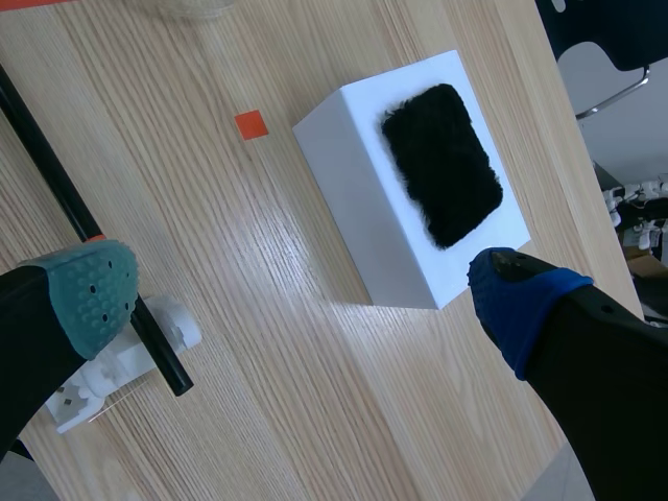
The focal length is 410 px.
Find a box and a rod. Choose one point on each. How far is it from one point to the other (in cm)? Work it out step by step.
Box: at (404, 270), depth ≈ 27.6 cm
Rod: at (22, 120), depth ≈ 22.2 cm
Difference in the image plane ≈ 23.4 cm
Depth difference = 27.6 - 22.2 = 5.4 cm
Total distance = √(difference in the image plane² + depth difference²) = √(23.4² + 5.4²) = 24.0 cm
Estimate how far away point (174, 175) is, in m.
0.268
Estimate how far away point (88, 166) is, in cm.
24.5
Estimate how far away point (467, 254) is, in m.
0.279
